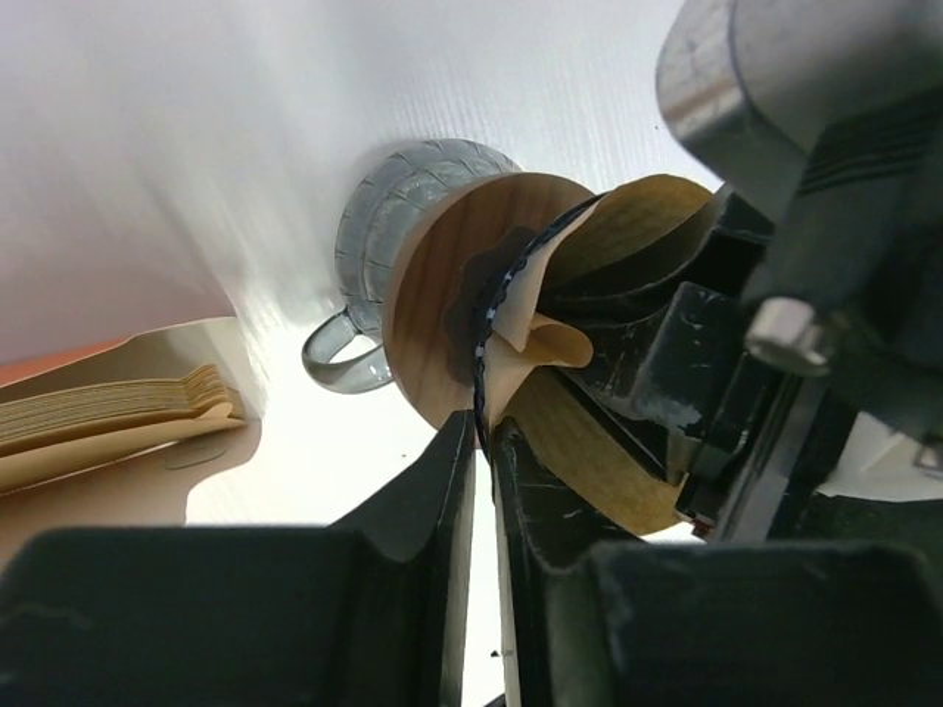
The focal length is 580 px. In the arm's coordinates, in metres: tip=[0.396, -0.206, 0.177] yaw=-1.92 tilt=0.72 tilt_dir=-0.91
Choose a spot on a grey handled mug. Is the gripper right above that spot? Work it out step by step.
Grey handled mug: at (391, 202)
Going straight down, the gripper lands at: (426, 379)
Error right in the picture ≈ 0.015 m, ignoring height (the point only appears left of the landing spot because of the viewpoint)
Error up in the picture ≈ 0.055 m
Picture right, in the arm's axes = (cos(yaw), sin(yaw)) = (cos(-1.92), sin(-1.92)) = (-0.342, -0.940)
Picture up, in the arm's axes = (-sin(yaw), cos(yaw)) = (0.940, -0.342)
Move = error right × picture right + error up × picture up = 0.015 × (-0.342, -0.940) + 0.055 × (0.940, -0.342) = (0.047, -0.033) m
Goal = tip + move = (0.396, -0.206) + (0.047, -0.033) = (0.443, -0.239) m
Length of the move = √(0.047² + (-0.033)²) = 0.057 m
Lined up (within 0.02 m)? 0.057 ≥ 0.02, so no
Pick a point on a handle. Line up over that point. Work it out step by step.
Handle: at (361, 374)
Going straight down, the gripper lands at: (426, 379)
Error right in the picture ≈ -0.003 m
Error up in the picture ≈ -0.024 m
Picture right, in the arm's axes = (cos(yaw), sin(yaw)) = (cos(-1.92), sin(-1.92)) = (-0.342, -0.940)
Picture up, in the arm's axes = (-sin(yaw), cos(yaw)) = (0.940, -0.342)
Move = error right × picture right + error up × picture up = -0.003 × (-0.342, -0.940) + (-0.024) × (0.940, -0.342) = (-0.022, 0.011) m
Goal = tip + move = (0.396, -0.206) + (-0.022, 0.011) = (0.374, -0.195) m
Length of the move = √((-0.022)² + 0.011²) = 0.025 m
Lined up before moving (within 0.02 m)? 0.025 ≥ 0.02, so no
